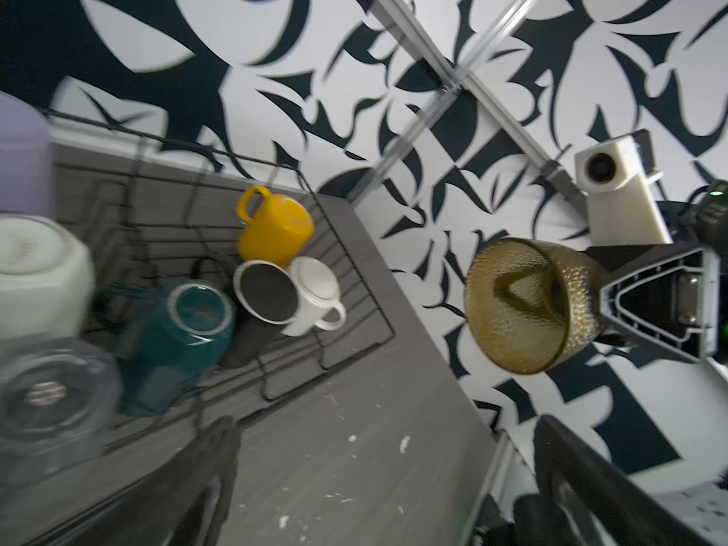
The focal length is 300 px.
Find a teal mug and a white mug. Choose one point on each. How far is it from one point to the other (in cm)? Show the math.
Teal mug: at (176, 332), depth: about 22.5 cm
White mug: at (315, 281), depth: about 43.1 cm
Difference in the image plane: about 6.5 cm
Depth difference = 43.1 - 22.5 = 20.6 cm
Distance = sqrt(difference in the image plane^2 + depth difference^2) = sqrt(6.5^2 + 20.6^2) = 21.6 cm
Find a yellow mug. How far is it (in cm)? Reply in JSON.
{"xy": [279, 230], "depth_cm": 44.0}
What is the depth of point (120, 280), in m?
0.346
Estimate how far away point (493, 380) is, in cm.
77.8
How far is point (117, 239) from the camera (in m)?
0.373
